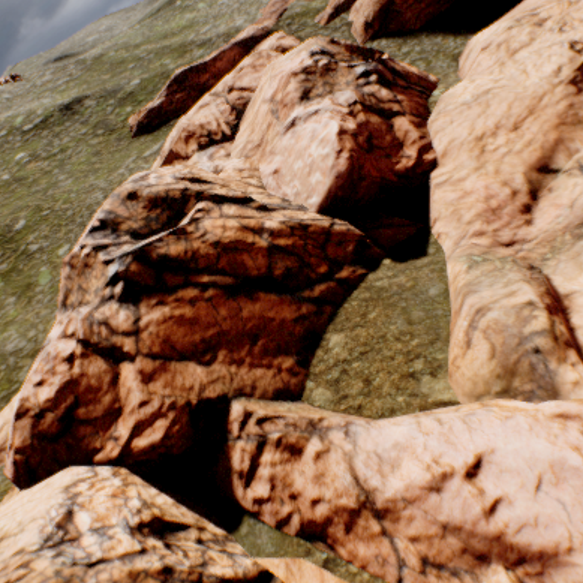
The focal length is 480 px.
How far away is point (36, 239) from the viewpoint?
33.6m

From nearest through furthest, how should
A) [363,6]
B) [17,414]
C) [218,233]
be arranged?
[17,414] < [218,233] < [363,6]

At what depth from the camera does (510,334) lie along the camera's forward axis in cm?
1571

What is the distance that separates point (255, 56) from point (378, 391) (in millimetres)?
32269

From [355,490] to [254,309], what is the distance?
7.76 meters

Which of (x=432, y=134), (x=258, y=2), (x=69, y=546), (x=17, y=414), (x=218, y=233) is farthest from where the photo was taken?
(x=258, y=2)

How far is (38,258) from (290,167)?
18998 millimetres

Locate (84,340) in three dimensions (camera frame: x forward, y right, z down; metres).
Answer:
(18.58, -8.17, 1.89)

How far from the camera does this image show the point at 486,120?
2322 cm

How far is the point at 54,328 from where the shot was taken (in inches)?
805

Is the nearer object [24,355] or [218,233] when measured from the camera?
[218,233]

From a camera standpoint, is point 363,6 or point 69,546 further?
point 363,6

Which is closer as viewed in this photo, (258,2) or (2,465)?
(2,465)

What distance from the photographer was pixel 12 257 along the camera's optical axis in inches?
1303

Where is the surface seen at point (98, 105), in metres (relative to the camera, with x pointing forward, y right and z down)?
(48.68, -20.97, -20.15)

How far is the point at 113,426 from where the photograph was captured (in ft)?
57.8

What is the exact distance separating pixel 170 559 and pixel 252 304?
9425mm

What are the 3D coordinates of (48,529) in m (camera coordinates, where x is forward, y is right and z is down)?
(13.28, -6.63, 6.40)

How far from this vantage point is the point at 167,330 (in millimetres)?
18515

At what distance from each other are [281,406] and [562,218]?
521 inches

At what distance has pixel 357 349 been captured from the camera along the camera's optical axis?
1957 centimetres

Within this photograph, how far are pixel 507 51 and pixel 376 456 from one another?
23.0 meters

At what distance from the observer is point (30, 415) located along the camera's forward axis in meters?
17.4
